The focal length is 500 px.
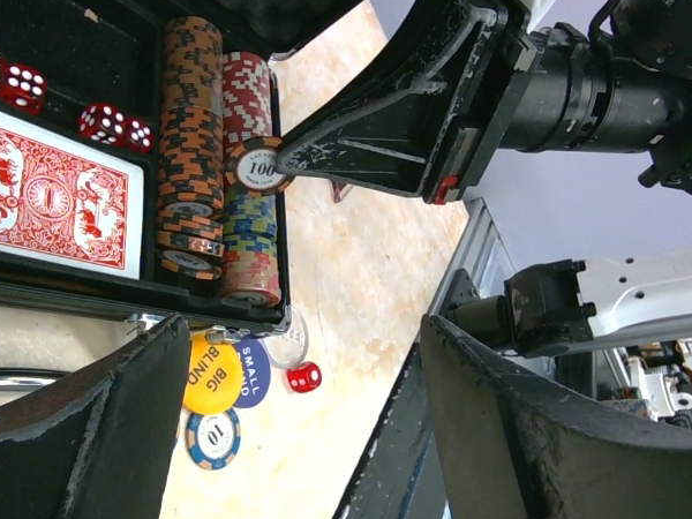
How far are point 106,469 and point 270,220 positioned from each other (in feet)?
0.77

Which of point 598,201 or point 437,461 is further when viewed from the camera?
point 598,201

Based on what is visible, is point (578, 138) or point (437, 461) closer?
point (578, 138)

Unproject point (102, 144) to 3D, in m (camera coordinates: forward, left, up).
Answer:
(0.252, 0.129, 0.061)

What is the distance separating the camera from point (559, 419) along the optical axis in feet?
0.25

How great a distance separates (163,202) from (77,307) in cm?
7.7

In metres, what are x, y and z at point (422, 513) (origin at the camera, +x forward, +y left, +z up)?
(0.441, -0.067, -0.224)

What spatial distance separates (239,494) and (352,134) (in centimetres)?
21.8

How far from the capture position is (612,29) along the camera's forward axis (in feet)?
0.82

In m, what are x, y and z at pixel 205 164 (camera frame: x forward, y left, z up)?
(0.275, 0.079, 0.054)

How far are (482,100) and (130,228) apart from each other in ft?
0.60

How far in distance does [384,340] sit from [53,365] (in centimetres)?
30.8

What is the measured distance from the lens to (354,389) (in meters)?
0.42

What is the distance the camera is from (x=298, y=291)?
38.9 centimetres

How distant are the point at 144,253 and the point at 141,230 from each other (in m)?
0.01

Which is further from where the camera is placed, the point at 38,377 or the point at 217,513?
the point at 217,513

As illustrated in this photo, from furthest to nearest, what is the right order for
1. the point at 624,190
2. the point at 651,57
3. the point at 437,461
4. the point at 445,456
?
1. the point at 624,190
2. the point at 437,461
3. the point at 651,57
4. the point at 445,456

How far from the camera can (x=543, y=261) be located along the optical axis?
853 millimetres

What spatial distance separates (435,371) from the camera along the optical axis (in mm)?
134

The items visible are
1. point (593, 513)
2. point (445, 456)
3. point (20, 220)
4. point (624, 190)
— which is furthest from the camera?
point (624, 190)

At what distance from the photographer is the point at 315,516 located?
341 mm

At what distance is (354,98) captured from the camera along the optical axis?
0.818 ft

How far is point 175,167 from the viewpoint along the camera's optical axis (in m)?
0.27
